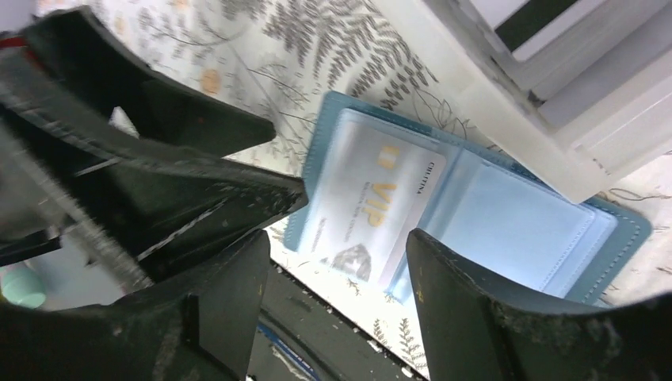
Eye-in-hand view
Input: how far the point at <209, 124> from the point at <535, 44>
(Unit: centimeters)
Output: The distance is about 17.6 centimeters.
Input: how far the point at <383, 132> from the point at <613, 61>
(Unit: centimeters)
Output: The distance is about 9.6 centimeters.
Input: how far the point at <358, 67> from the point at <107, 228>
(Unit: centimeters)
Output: The distance is about 14.6 centimeters.
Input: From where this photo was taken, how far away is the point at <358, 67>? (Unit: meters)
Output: I'd estimate 0.195 meters.
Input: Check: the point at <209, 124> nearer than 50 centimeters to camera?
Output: yes
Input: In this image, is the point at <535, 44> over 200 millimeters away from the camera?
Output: no
